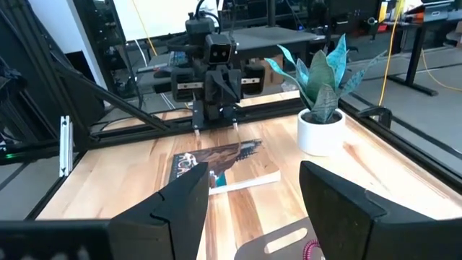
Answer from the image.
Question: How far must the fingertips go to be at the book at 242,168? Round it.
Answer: approx. 0.37 m

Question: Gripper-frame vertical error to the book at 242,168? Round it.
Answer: 0.19 m down

